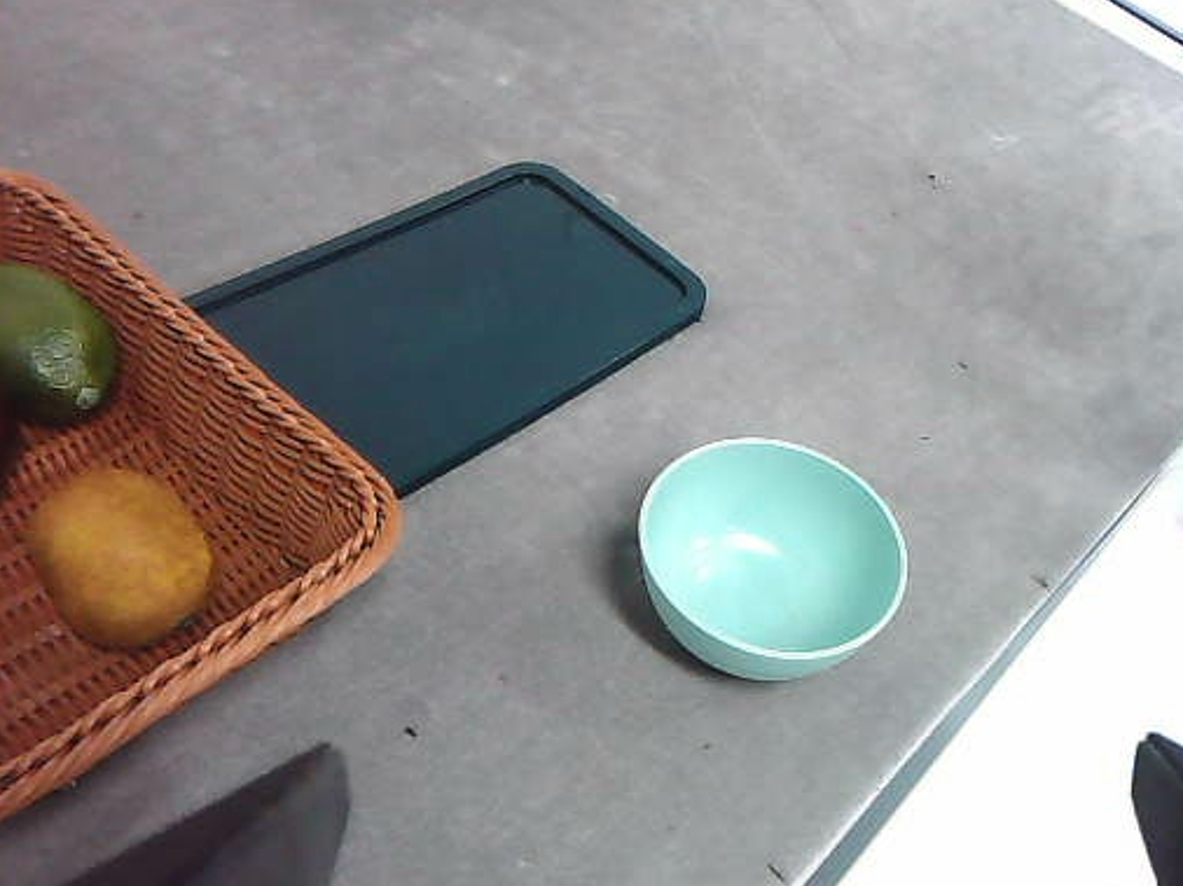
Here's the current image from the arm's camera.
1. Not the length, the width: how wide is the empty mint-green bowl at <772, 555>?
Around 11.8 cm.
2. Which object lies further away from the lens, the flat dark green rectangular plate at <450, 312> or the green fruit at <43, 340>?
The flat dark green rectangular plate.
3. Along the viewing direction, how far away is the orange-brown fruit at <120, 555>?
Around 39.3 cm.
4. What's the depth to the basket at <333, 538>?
Around 43.2 cm.
